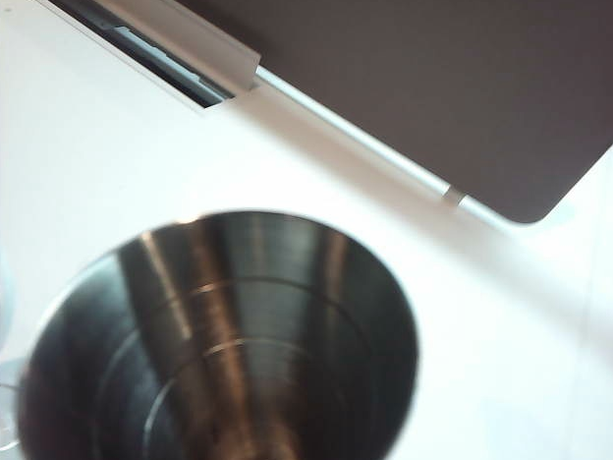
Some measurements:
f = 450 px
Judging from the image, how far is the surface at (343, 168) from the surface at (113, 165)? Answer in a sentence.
The distance separating the surface at (343, 168) and the surface at (113, 165) is roughly 0.275m.
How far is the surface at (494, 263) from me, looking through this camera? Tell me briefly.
The surface at (494, 263) appears at a camera distance of 0.538m.
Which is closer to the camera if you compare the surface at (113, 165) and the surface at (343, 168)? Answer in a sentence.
Of the surface at (113, 165) and the surface at (343, 168), nearest the camera position is the surface at (113, 165).
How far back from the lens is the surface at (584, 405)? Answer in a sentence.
The range from the camera to the surface at (584, 405) is 0.424m.
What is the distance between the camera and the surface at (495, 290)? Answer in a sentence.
The range from the camera to the surface at (495, 290) is 0.503m.
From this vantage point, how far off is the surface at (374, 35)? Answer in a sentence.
Looking through the camera, the surface at (374, 35) is about 0.540m away.
